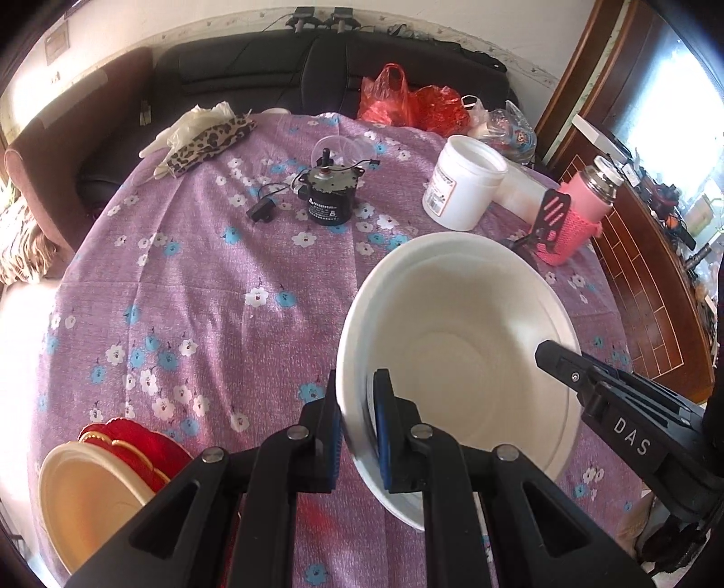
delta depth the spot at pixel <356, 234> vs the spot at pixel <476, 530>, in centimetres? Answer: 28
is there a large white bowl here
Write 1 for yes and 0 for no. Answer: 1
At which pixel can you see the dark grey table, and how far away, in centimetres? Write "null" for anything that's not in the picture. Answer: null
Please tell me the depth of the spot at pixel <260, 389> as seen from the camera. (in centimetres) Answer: 22
